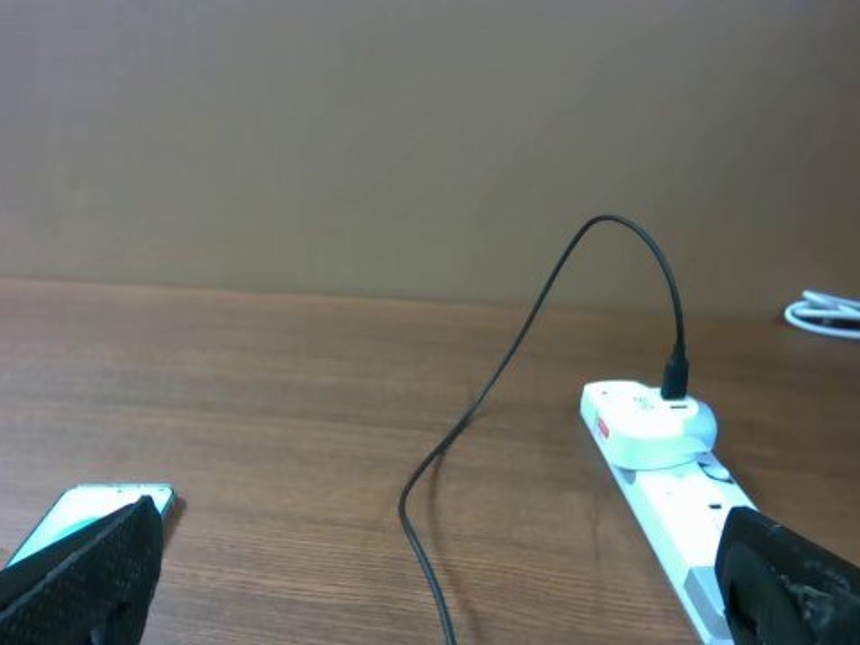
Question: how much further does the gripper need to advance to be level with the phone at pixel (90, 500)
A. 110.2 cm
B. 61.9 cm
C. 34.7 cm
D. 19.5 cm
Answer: D.

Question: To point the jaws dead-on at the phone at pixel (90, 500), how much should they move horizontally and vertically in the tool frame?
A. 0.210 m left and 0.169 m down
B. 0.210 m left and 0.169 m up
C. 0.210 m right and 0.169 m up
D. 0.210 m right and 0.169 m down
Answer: A.

